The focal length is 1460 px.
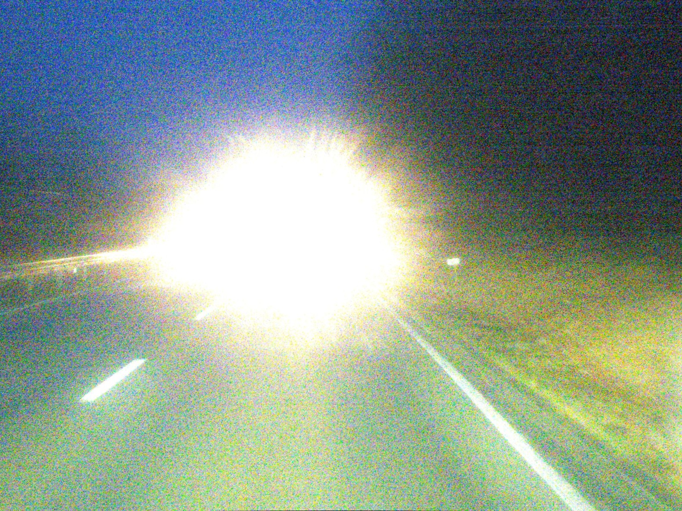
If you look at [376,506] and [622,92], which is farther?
[622,92]

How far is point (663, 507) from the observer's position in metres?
8.00

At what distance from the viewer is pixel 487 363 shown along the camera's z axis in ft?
53.1

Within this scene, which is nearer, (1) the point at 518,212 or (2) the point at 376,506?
(2) the point at 376,506

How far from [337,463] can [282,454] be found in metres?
0.55

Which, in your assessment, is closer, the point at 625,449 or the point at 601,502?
the point at 601,502

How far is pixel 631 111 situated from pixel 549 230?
25.3ft

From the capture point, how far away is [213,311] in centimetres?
2619

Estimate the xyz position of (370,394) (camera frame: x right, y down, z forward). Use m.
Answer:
(0.27, 1.26, 13.27)

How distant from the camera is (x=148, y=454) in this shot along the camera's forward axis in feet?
31.8

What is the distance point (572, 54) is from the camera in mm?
33090

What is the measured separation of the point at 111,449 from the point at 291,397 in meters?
3.20

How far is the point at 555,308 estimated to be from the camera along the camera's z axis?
22.2 meters

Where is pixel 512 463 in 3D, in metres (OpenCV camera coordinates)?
(1.12, 1.35, 9.58)

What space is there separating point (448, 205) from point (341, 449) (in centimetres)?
5364

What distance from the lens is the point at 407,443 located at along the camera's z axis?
10.5 metres

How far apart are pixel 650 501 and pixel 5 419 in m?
5.35

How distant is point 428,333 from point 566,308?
7.31 ft

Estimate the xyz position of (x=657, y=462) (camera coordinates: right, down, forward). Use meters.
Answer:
(1.91, 1.24, 8.83)

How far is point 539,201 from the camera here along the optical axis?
40908 mm

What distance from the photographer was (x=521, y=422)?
1174 centimetres

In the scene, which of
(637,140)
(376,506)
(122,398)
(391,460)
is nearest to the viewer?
(376,506)

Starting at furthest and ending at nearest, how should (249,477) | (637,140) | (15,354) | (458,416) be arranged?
(637,140), (15,354), (458,416), (249,477)
